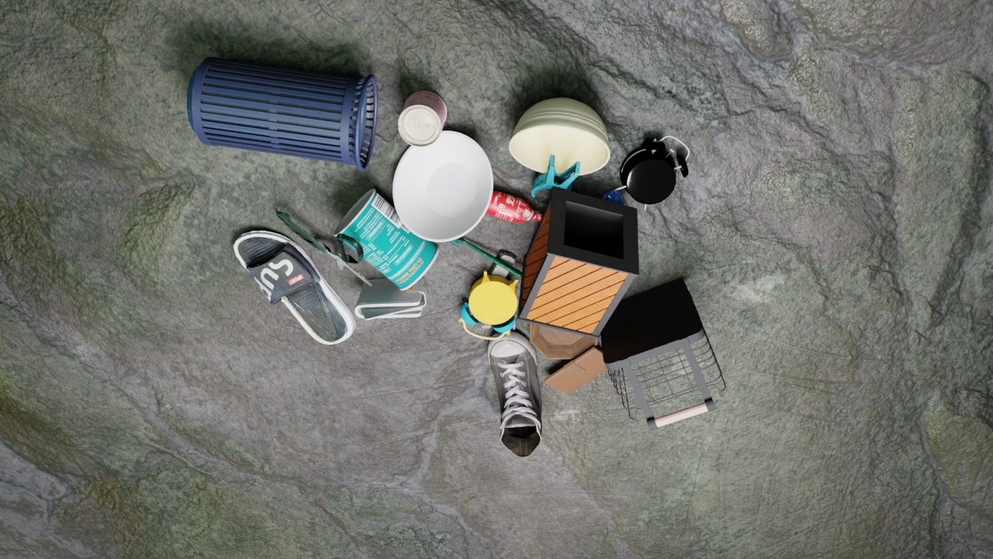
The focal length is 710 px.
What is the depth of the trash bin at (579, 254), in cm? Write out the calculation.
Opposite edges: (599, 199), (565, 331)
True size across the line of sight ≈ 21.7 cm
Size in the image = √((599 - 565)² + (331 - 199)²) = 136 px
Depth = focal length × true size / size in the image = 710 × 21.7 / 136 = 113.3 cm
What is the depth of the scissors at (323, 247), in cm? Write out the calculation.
Opposite edges: (277, 210), (370, 285)
True size across the line of sight ≈ 19.7 cm
Size in the image = √((370 - 277)² + (285 - 210)²) = 119 px
Depth = focal length × true size / size in the image = 710 × 19.7 / 119 = 117.5 cm
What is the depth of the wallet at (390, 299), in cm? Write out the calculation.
Opposite edges: (357, 301), (426, 298)
True size across the line of sight ≈ 11.8 cm
Size in the image = √((426 - 357)² + (301 - 298)²) = 69 px
Depth = focal length × true size / size in the image = 710 × 11.8 / 69 = 121.4 cm
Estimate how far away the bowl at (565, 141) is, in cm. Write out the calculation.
Opposite edges: (508, 143), (608, 143)
True size across the line of sight ≈ 15.0 cm
Size in the image = 608 - 508 = 100 px
Depth = focal length × true size / size in the image = 710 × 15.0 / 100 = 106.5 cm
